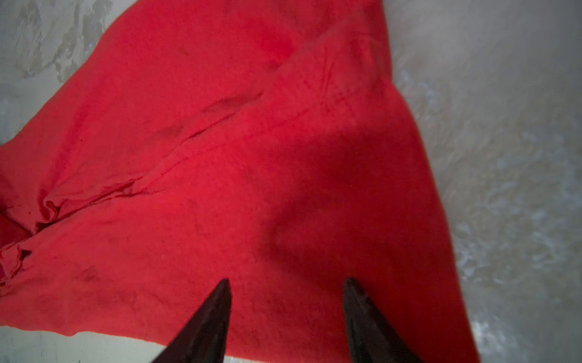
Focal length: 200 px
TCP lateral offset to the red cloth located at 225,152: 3.5 cm to the left
the red cloth located at 225,152 approach depth from fingertips: 5.4 cm
TCP vertical move in camera frame for the red cloth located at 225,152: up
